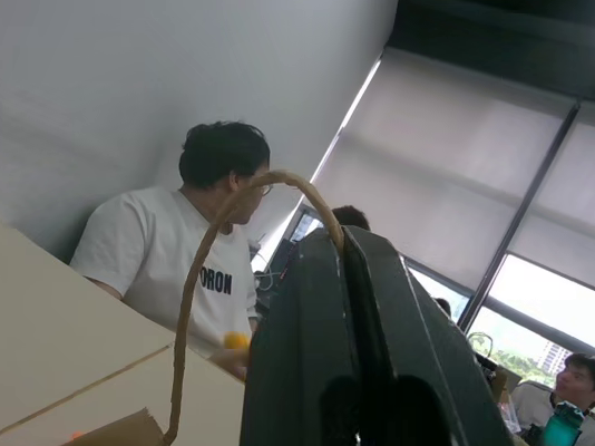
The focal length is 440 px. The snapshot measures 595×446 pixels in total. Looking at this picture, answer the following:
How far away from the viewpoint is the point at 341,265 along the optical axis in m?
0.08

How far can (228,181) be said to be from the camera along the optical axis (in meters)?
1.09

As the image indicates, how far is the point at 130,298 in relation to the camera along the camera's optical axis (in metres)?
0.99

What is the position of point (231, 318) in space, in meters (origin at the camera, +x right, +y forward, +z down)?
(-0.169, 1.118, 0.242)

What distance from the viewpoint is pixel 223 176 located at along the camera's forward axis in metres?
1.08

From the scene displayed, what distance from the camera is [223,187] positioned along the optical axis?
1.09 meters

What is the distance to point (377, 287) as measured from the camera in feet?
0.23

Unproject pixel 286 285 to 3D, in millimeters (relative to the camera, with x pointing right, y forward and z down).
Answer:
(-2, 74, 11)

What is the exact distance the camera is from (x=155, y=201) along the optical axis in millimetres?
1061

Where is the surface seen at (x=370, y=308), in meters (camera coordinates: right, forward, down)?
(0.011, 0.067, 0.013)

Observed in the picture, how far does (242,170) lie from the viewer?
1.08m

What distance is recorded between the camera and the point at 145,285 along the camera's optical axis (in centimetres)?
99.2
